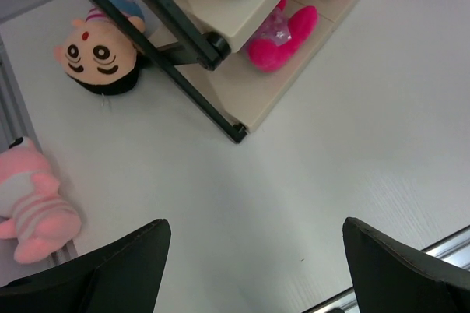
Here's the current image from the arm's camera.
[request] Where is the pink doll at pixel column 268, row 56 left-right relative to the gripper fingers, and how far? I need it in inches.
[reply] right: 0.7 inches
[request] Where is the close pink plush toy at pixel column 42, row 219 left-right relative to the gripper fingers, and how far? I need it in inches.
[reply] left: 11.4 inches
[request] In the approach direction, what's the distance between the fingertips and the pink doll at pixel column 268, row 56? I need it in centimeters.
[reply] about 33.2 centimeters
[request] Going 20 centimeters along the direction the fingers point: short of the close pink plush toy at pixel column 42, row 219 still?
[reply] no
